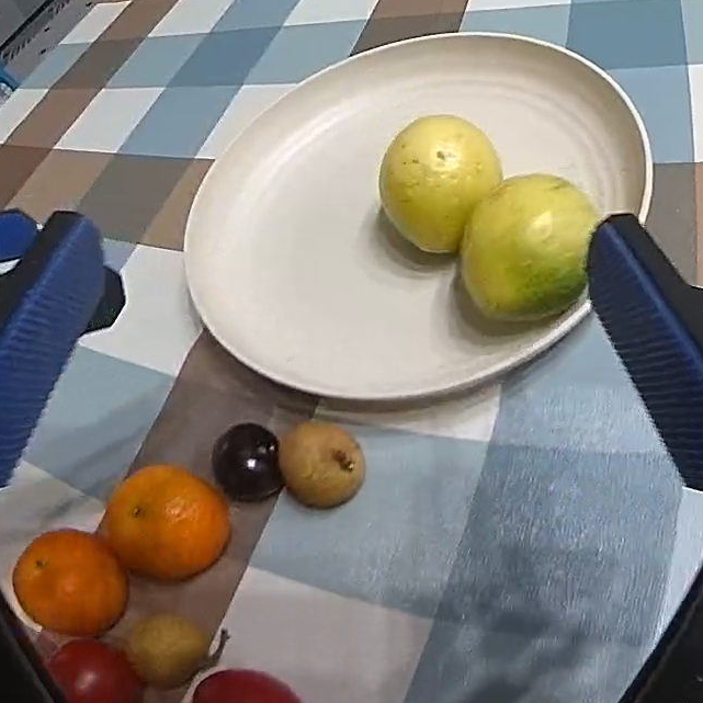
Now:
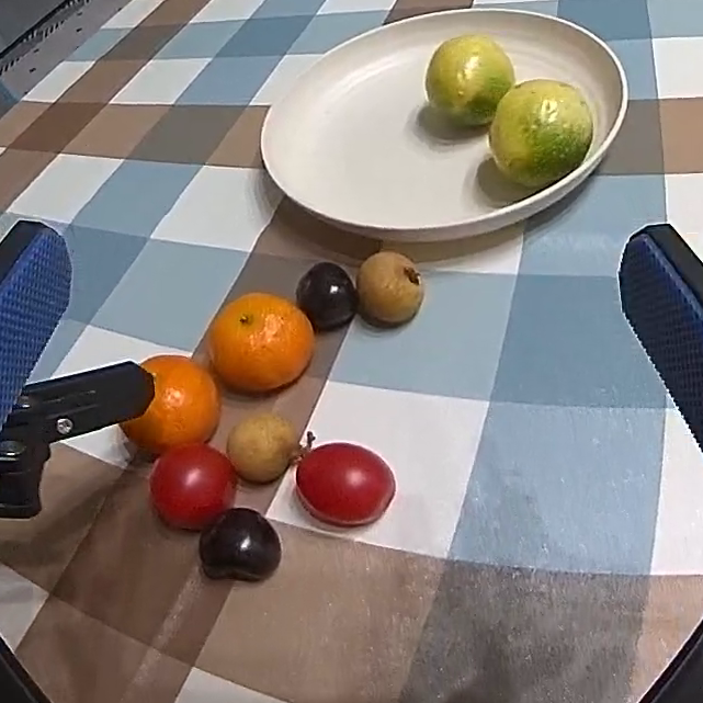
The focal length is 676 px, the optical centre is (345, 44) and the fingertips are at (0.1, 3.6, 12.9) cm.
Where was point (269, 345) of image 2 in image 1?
[168, 539]
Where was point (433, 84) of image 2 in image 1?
[390, 189]
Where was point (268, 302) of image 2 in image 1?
[172, 480]
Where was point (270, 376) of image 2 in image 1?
[172, 569]
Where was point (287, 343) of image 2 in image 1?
[191, 535]
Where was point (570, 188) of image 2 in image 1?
[565, 331]
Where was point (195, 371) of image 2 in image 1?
[94, 553]
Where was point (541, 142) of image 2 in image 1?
[532, 280]
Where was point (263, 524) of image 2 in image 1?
out of view
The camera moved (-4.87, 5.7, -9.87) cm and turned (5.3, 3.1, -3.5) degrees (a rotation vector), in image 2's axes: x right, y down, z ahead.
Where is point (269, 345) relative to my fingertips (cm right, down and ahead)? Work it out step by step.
In image 1: (168, 539)
Lens distortion: too large to triangulate
Depth by eye ≈ 25.9 cm
Right of the camera ≈ -3.1 cm
Down from the camera ≈ 12.5 cm
From the fingertips = (right, down, depth) - fingertips = (-3.1, 12.5, 25.9) - (0.1, 3.6, 12.9) = (-3.2, 8.9, 13.0) cm
Between the fingers? no
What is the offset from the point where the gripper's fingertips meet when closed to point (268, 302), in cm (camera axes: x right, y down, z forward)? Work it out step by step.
In image 1: (172, 480)
Lens distortion: too large to triangulate
Depth by eye ≈ 27.7 cm
Right of the camera ≈ -3.4 cm
Down from the camera ≈ 11.2 cm
From the fingertips = (right, down, depth) - fingertips = (-3.4, 11.2, 27.7) - (0.1, 3.6, 12.9) = (-3.5, 7.6, 14.8) cm
Between the fingers? no
